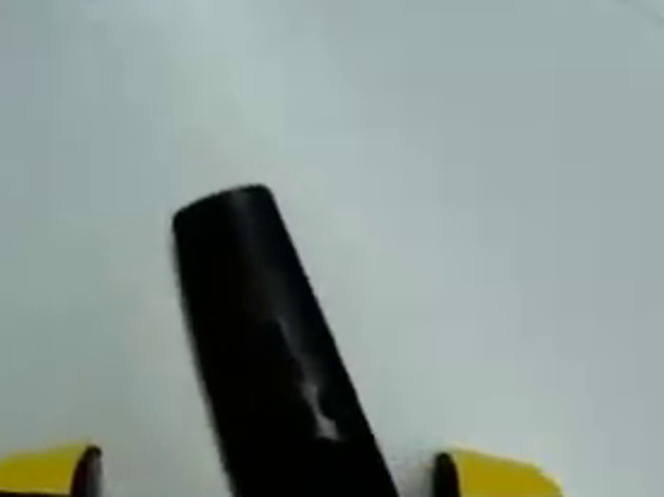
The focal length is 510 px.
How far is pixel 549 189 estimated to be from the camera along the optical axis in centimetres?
18.4

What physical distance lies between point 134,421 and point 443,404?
91 mm

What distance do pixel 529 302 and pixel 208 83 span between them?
0.577ft

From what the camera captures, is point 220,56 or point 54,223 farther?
point 220,56

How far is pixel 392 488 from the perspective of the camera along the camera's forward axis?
4.66 inches

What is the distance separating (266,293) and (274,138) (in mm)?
85

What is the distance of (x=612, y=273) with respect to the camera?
16.0 centimetres

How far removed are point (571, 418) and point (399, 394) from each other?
0.173 feet

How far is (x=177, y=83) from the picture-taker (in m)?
0.236

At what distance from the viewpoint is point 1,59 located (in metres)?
0.277

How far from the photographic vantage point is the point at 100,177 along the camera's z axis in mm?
201

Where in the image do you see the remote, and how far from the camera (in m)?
[283,382], 0.130 m

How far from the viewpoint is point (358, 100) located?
0.718ft

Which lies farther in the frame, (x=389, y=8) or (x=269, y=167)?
(x=389, y=8)

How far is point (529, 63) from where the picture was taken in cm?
23.1

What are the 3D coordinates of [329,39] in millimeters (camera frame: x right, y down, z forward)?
(1, -108, 250)

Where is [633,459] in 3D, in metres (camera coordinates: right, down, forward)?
(0.091, 0.063, 0.124)

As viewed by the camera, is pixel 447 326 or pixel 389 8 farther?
pixel 389 8
